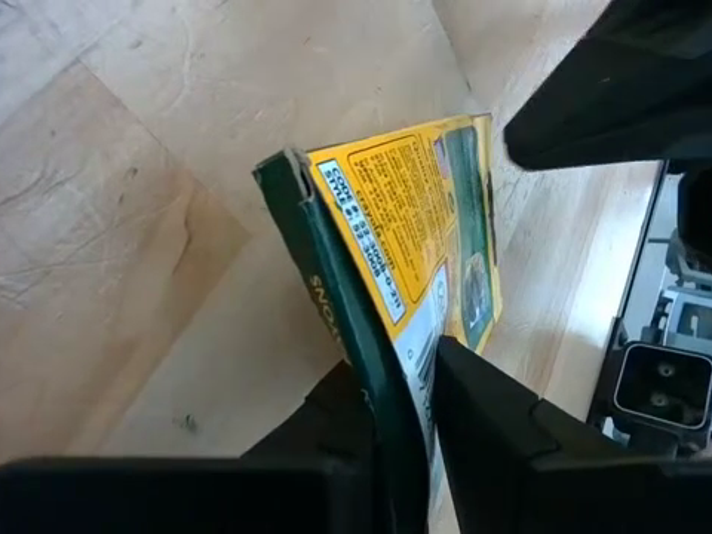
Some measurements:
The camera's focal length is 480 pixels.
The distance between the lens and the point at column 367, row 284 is 7.3 cm.
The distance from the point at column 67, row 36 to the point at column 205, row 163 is 2.8 cm.
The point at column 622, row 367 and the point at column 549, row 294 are 9.5 cm apart.
